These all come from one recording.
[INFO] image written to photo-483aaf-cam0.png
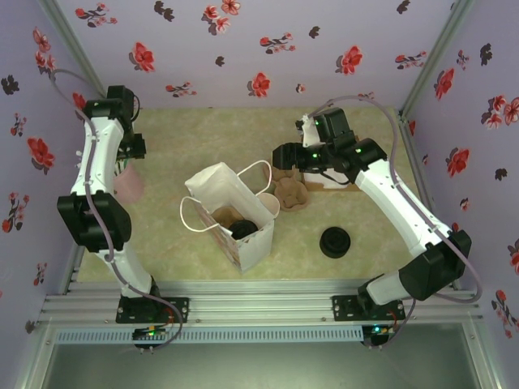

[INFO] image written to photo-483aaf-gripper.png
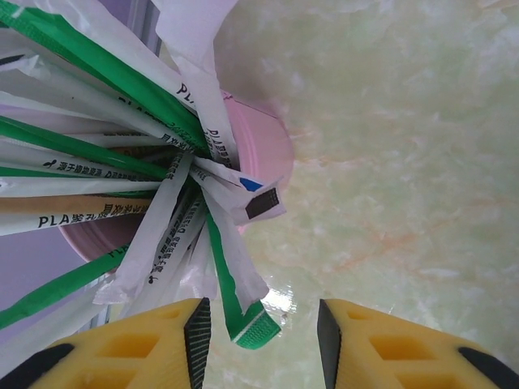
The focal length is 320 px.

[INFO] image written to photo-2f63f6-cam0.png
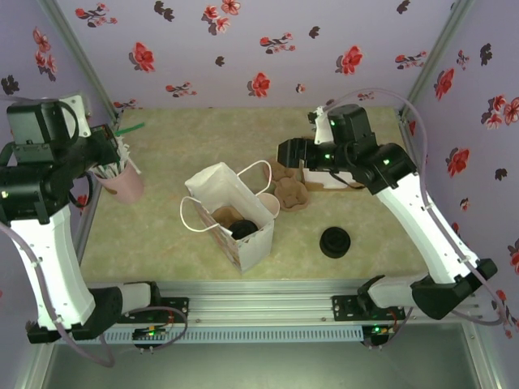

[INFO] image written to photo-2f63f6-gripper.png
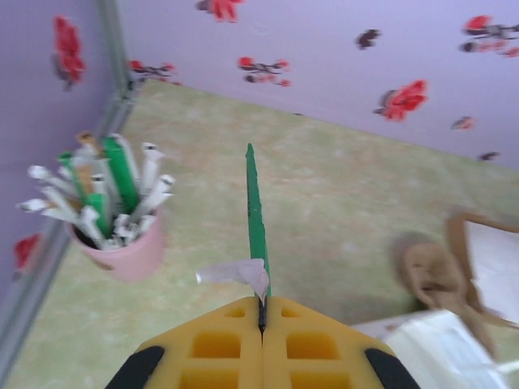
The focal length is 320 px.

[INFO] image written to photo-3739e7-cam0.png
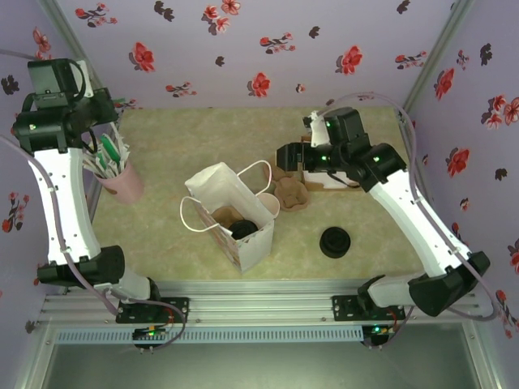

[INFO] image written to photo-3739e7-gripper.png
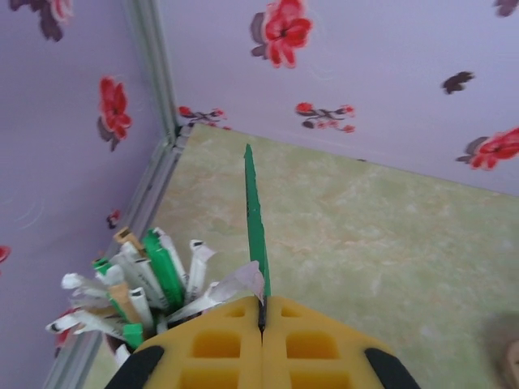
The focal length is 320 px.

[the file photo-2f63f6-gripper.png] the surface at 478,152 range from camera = 777 mm
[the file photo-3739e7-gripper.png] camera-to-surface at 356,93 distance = 520 mm
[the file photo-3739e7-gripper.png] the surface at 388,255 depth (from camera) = 559 mm
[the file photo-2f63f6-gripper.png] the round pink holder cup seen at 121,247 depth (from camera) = 374 mm
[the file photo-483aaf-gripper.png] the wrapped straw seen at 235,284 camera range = 100 mm
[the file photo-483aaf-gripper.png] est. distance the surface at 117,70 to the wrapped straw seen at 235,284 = 77 mm
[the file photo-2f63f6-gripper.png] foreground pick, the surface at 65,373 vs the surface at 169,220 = the surface at 65,373
